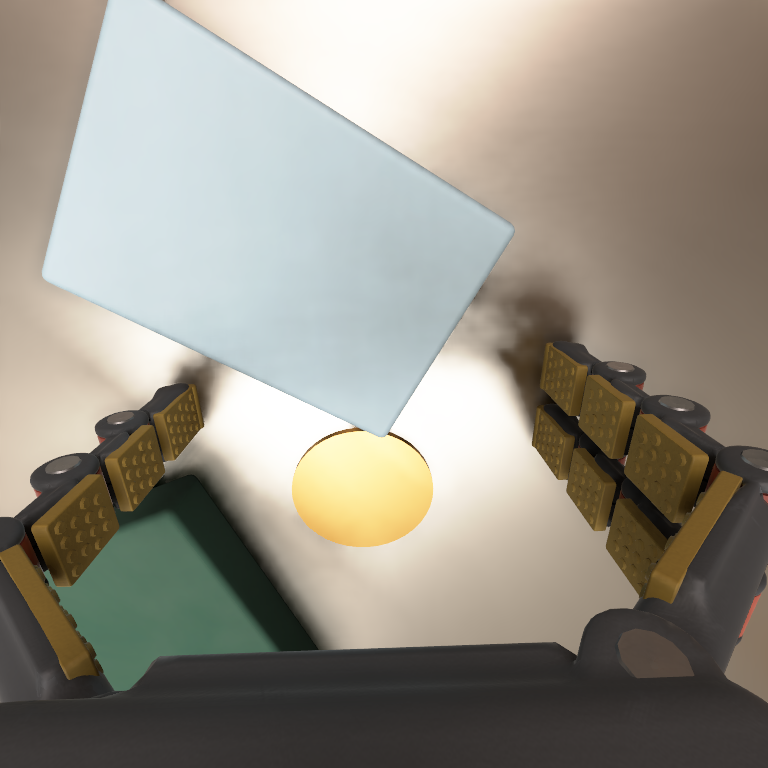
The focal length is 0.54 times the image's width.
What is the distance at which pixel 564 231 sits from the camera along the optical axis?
0.476 ft

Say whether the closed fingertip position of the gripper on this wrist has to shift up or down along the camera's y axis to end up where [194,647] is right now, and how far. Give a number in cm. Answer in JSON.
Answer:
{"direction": "down", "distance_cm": 10.7}

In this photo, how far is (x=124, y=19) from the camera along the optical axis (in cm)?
11.3

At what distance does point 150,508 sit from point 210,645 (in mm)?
69

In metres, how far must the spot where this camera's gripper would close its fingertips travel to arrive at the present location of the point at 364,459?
0.026

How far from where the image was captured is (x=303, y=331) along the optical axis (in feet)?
0.487

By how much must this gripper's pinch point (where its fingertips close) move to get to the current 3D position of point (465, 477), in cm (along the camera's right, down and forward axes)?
(4.1, 3.4, 1.5)

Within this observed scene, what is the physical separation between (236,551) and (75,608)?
0.065 metres

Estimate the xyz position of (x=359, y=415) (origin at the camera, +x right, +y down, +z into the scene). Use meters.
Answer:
(-0.009, 0.012, 0.162)

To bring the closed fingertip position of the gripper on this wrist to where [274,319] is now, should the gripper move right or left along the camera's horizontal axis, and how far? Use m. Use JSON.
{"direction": "left", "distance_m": 0.032}

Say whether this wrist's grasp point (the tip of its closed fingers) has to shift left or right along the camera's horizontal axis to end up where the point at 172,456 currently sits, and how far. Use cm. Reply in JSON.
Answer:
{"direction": "left", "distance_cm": 6.6}

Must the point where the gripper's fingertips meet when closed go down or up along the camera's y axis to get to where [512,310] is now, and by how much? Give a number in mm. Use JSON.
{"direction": "up", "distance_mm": 33}

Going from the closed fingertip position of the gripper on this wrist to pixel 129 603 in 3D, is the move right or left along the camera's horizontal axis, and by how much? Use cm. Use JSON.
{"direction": "left", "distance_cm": 9.7}

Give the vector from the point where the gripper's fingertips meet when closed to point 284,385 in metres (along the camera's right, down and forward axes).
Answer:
(-0.031, -0.005, -0.013)

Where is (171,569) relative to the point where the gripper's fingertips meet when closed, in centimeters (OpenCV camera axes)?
(-7.7, 6.6, -0.3)

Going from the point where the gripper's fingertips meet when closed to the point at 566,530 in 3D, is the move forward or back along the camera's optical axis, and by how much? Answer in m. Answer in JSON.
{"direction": "forward", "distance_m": 0.028}

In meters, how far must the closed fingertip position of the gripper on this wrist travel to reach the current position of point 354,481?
0.037

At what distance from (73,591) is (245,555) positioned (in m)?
0.065

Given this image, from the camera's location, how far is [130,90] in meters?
0.120

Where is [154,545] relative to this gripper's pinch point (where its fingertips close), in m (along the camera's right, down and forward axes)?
(-0.081, 0.055, -0.008)
